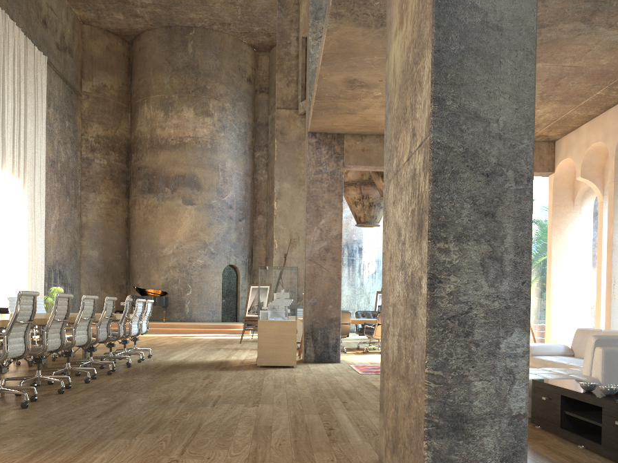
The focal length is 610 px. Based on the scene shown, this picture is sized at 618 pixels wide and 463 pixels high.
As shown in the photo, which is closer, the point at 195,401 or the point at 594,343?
the point at 594,343

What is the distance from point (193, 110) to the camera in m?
24.2

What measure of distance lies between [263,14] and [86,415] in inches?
818

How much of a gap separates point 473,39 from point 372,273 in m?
22.0

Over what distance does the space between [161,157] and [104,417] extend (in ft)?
66.0

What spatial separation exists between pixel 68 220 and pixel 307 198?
14.7m

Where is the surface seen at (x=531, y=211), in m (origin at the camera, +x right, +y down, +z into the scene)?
(0.93, -0.08, 2.56)

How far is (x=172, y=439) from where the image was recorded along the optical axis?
3979 mm

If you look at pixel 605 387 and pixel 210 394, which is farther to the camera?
pixel 210 394

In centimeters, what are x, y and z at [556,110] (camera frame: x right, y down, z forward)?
(360, -174, 909)

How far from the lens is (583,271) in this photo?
2940 centimetres

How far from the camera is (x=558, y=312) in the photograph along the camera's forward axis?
10.4 m

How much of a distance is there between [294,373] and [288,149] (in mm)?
10177

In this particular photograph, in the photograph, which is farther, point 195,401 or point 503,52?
point 195,401

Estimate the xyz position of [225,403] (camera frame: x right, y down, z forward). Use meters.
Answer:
(-0.79, 1.61, 5.54)

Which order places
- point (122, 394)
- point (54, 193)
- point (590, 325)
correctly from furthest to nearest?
point (590, 325) > point (54, 193) > point (122, 394)

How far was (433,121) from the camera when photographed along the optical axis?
259 centimetres

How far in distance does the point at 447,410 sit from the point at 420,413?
0.41 ft

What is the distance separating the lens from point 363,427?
4482 millimetres

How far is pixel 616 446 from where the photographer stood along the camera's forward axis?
3440mm

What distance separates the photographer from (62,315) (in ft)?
21.0

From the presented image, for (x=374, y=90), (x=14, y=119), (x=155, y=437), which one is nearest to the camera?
(x=155, y=437)

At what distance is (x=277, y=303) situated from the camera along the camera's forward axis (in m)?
27.5
